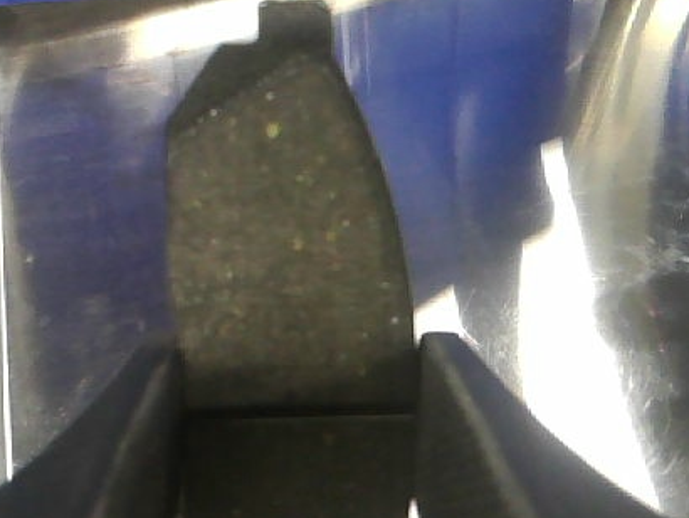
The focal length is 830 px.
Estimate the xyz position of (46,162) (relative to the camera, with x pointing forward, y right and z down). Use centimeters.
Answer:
(44.8, -16.5, -5.3)

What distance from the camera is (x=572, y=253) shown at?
18.14 inches

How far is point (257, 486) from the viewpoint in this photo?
0.119 metres

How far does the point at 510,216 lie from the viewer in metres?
0.474

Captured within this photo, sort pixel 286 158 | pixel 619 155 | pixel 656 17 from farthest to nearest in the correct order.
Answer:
pixel 656 17 > pixel 619 155 > pixel 286 158

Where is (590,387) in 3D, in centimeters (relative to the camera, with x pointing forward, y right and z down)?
(40.2, 11.5, 5.9)

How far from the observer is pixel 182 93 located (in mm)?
502

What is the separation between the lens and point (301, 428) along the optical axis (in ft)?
0.384

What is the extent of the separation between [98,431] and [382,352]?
41 mm

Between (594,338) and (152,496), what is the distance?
356 millimetres

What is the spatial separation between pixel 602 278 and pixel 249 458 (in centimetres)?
36.6

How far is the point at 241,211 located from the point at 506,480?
0.167 ft

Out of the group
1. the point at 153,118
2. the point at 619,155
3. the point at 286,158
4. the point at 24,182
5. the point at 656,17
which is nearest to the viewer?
the point at 286,158

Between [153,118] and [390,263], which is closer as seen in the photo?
[390,263]

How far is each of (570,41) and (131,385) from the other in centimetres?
57.3

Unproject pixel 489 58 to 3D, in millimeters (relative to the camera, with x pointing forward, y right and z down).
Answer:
(583, 103, -143)

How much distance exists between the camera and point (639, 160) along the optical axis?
20.67 inches

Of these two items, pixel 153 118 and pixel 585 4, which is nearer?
pixel 153 118

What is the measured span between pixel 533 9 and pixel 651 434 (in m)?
0.367

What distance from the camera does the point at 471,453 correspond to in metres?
0.092

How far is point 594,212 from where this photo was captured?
0.485 metres

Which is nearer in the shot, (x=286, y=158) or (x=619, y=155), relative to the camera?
(x=286, y=158)

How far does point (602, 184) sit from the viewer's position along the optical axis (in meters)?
0.505
